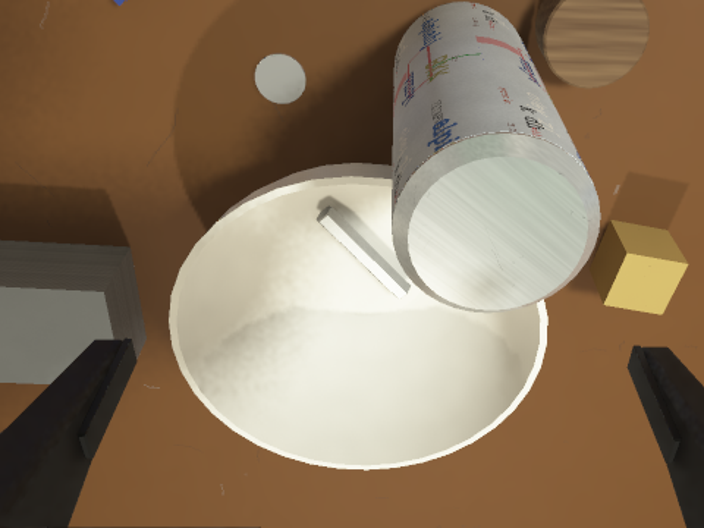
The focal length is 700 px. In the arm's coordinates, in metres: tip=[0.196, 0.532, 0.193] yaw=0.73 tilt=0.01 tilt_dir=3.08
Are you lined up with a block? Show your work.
Block: pixel (34, 307)
Spot straight below the gripper: (392, 50)
Gap right in the picture ≈ -0.154 m
Gap up in the picture ≈ -0.106 m
Picture right, in the arm's axes = (cos(yaw), sin(yaw)) = (cos(0.73), sin(0.73)) = (0.745, 0.667)
Picture up, in the arm's axes = (-sin(yaw), cos(yaw)) = (-0.667, 0.745)
Move = gap right * picture right + gap up * picture up = -0.154 * (0.745, 0.667) + (-0.106) * (-0.667, 0.745) = (-0.044, -0.182) m
New position = tip + move = (0.196, 0.532) + (-0.044, -0.182) = (0.152, 0.350) m
Length of the move = sqrt((-0.044)^2 + (-0.182)^2) = 0.187 m
Lined up (within 0.02 m)? 0.187 >= 0.02, so no
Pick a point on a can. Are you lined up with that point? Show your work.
Can: pixel (483, 167)
Spot straight below the gripper: (392, 50)
Gap right in the picture ≈ 0.022 m
Gap up in the picture ≈ 0.014 m (measured parallel to the ground, though from here the point appears below the landing spot)
Picture right, in the arm's axes = (cos(yaw), sin(yaw)) = (cos(0.73), sin(0.73)) = (0.745, 0.667)
Picture up, in the arm's axes = (-sin(yaw), cos(yaw)) = (-0.667, 0.745)
Move = gap right * picture right + gap up * picture up = 0.022 * (0.745, 0.667) + 0.014 * (-0.667, 0.745) = (0.007, 0.025) m
New position = tip + move = (0.196, 0.532) + (0.007, 0.025) = (0.203, 0.557) m
Length of the move = sqrt(0.007^2 + 0.025^2) = 0.026 m
Lined up (within 0.02 m)? 0.026 >= 0.02, so no
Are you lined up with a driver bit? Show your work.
Driver bit: pixel (363, 251)
Spot straight below the gripper: (392, 50)
Gap right in the picture ≈ -0.011 m
Gap up in the picture ≈ -0.088 m
Picture right, in the arm's axes = (cos(yaw), sin(yaw)) = (cos(0.73), sin(0.73)) = (0.745, 0.667)
Picture up, in the arm's axes = (-sin(yaw), cos(yaw)) = (-0.667, 0.745)
Move = gap right * picture right + gap up * picture up = -0.011 * (0.745, 0.667) + (-0.088) * (-0.667, 0.745) = (0.051, -0.073) m
New position = tip + move = (0.196, 0.532) + (0.051, -0.073) = (0.247, 0.459) m
Length of the move = sqrt(0.051^2 + (-0.073)^2) = 0.089 m
Lined up (within 0.02 m)? 0.089 >= 0.02, so no
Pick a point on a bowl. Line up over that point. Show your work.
Bowl: pixel (339, 333)
Spot straight below the gripper: (392, 50)
Gap right in the picture ≈ -0.024 m
Gap up in the picture ≈ -0.142 m
Picture right, in the arm's axes = (cos(yaw), sin(yaw)) = (cos(0.73), sin(0.73)) = (0.745, 0.667)
Picture up, in the arm's axes = (-sin(yaw), cos(yaw)) = (-0.667, 0.745)
Move = gap right * picture right + gap up * picture up = -0.024 * (0.745, 0.667) + (-0.142) * (-0.667, 0.745) = (0.077, -0.122) m
New position = tip + move = (0.196, 0.532) + (0.077, -0.122) = (0.273, 0.410) m
Length of the move = sqrt(0.077^2 + (-0.122)^2) = 0.144 m
Lined up already (within 0.02 m)? 0.144 >= 0.02, so no
